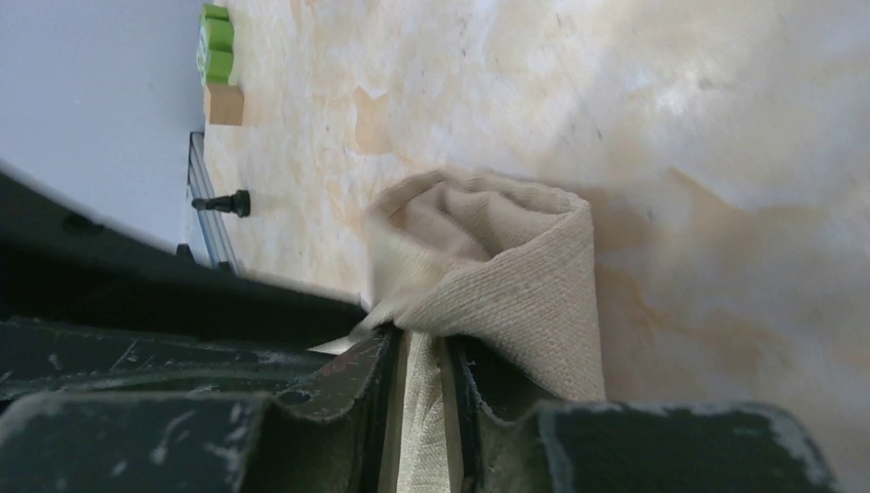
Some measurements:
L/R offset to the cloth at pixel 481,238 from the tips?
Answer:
Measured sideways from the fingers, the position of the cloth at pixel 481,238 is 1.8 cm right.
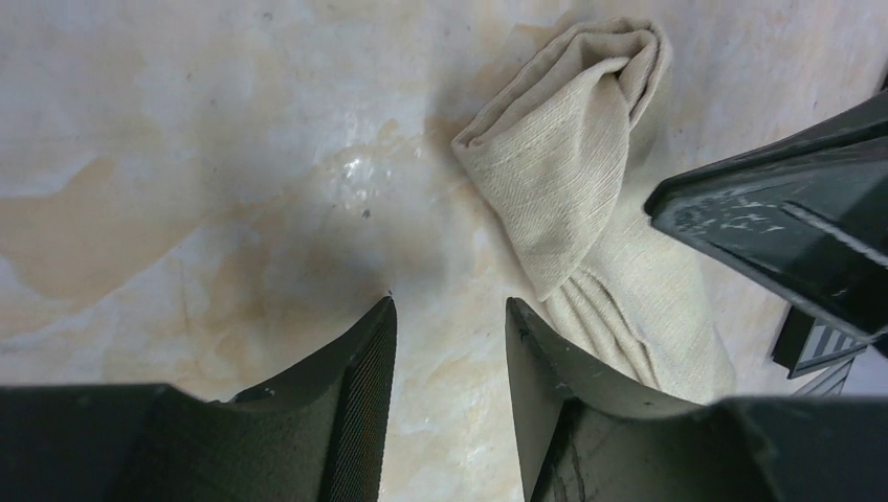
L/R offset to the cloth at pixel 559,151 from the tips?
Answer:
Measured sideways from the fingers, the position of the cloth at pixel 559,151 is 3.4 cm right.
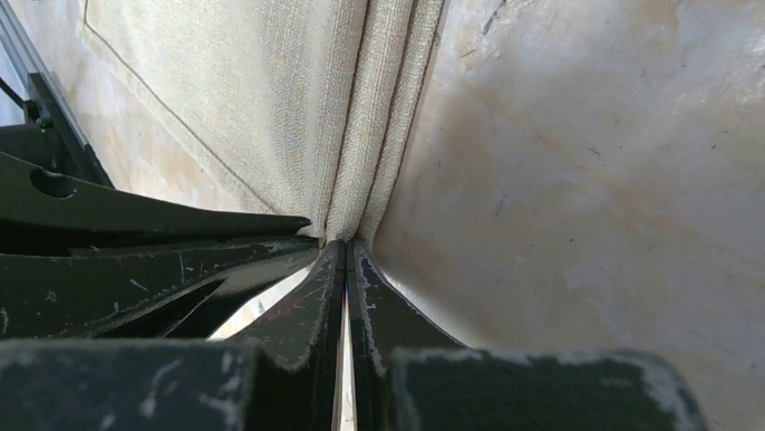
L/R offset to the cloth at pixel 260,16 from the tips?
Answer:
Measured sideways from the fingers, the position of the cloth at pixel 260,16 is 3.0 cm left.
